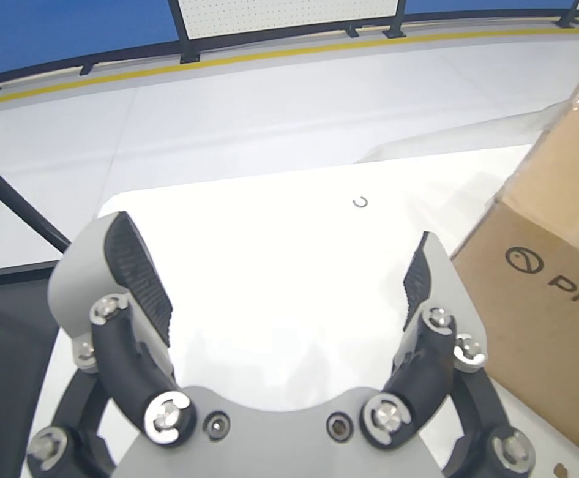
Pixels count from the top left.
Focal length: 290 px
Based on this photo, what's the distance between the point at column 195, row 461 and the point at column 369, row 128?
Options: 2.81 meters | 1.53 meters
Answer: 1.53 meters
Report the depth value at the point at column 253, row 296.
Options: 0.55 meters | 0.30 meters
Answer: 0.30 meters
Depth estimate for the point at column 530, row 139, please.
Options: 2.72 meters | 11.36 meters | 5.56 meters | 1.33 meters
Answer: 1.33 meters
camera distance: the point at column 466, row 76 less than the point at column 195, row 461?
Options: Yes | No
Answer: No
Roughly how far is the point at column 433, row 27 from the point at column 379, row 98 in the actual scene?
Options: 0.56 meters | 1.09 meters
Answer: 1.09 meters
